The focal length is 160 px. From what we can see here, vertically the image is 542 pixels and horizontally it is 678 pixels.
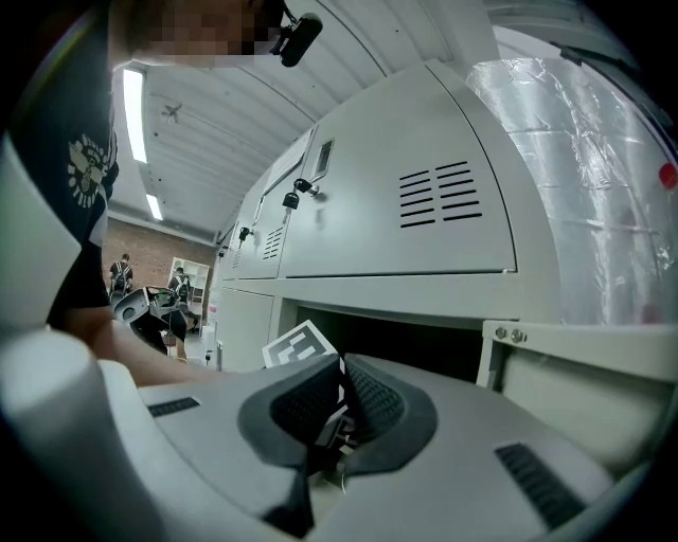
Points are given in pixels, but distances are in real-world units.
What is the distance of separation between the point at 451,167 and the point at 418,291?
4.45 inches

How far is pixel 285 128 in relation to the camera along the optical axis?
1186 millimetres

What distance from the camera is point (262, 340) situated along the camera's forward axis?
0.248 m

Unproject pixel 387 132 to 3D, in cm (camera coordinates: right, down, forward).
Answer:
(6.2, -18.5, 16.8)

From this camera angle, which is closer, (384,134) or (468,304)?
(468,304)

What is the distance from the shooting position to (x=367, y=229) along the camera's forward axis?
6.13 inches

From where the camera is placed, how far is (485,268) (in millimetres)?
83

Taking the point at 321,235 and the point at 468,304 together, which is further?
the point at 321,235

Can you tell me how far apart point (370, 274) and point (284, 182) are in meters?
0.350

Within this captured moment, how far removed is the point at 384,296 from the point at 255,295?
27.0cm

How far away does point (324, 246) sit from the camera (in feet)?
0.633

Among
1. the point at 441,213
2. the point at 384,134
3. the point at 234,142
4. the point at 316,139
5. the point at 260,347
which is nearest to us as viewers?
the point at 441,213

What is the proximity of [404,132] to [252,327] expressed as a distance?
0.397m

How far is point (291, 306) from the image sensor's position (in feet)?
0.774

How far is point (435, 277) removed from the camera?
0.342 feet

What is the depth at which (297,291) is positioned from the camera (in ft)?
0.680

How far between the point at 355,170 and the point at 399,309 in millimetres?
179

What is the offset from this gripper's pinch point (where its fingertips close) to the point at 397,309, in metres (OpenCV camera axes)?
(0.051, -0.024, 0.011)

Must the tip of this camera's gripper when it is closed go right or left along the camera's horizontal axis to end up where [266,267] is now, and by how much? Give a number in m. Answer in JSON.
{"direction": "left", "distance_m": 0.137}

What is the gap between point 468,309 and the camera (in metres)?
0.085

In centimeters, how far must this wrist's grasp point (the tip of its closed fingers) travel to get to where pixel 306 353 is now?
3.9

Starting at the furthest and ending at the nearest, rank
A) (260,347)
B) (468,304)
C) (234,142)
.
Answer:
(234,142) > (260,347) > (468,304)

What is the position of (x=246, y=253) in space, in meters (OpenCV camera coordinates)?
(-0.269, -0.054, 0.419)

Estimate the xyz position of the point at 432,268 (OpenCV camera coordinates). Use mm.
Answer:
(68, -3, 107)

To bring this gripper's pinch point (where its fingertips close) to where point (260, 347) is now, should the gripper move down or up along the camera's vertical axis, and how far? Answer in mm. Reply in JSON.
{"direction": "down", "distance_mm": 79}

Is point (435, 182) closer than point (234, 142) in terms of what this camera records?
Yes

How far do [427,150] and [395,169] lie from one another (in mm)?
39
